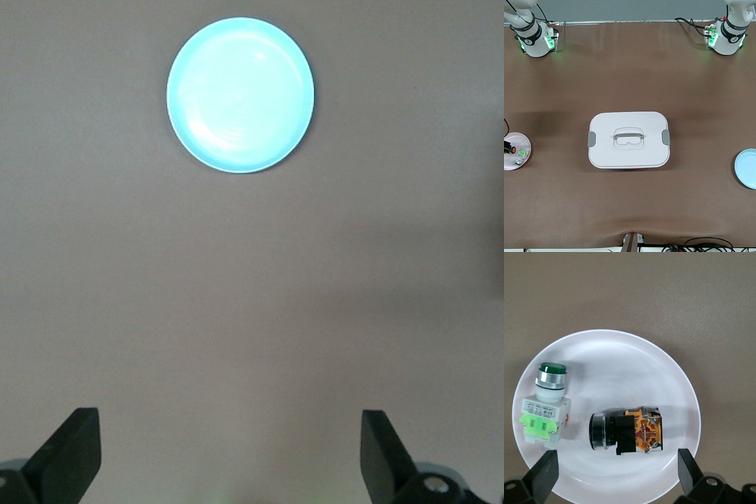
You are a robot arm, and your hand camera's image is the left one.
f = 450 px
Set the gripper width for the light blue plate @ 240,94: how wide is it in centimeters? 18.6 centimeters
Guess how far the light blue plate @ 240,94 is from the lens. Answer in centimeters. 56.2 centimeters
